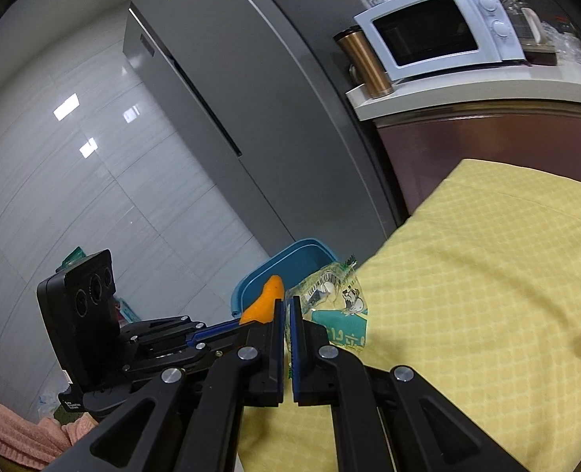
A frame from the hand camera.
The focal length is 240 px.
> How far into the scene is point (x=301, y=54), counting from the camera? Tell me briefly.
Around 45.7 centimetres.
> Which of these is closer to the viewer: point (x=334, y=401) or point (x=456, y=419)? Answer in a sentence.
Point (x=456, y=419) is the nearer one.
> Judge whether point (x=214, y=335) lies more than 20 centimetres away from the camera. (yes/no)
No.
